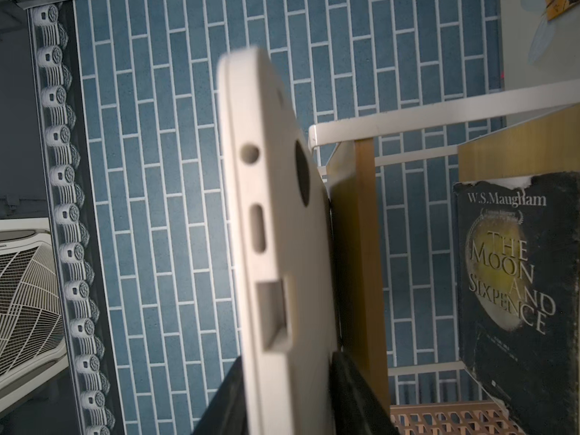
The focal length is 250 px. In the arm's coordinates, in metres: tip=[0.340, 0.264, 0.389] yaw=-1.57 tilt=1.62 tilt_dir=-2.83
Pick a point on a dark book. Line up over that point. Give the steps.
Dark book: pixel (518, 279)
Spot straight below the gripper: (327, 361)
Error right in the picture ≈ 0.120 m
Error up in the picture ≈ -0.094 m (measured in the arm's xy plane; from this camera angle, the point appears above the landing spot)
Picture right, in the arm's axes = (cos(yaw), sin(yaw)) = (cos(-1.57), sin(-1.57)) = (0.001, -1.000)
Picture up, in the arm's axes = (-sin(yaw), cos(yaw)) = (1.000, 0.001)
Move = error right * picture right + error up * picture up = 0.120 * (0.001, -1.000) + (-0.094) * (1.000, 0.001) = (-0.094, -0.120) m
New position = tip + move = (0.340, 0.264) + (-0.094, -0.120) = (0.246, 0.144) m
Distance to move = sqrt((-0.094)^2 + (-0.120)^2) = 0.152 m
Lined up already (within 0.02 m)? 0.152 >= 0.02, so no
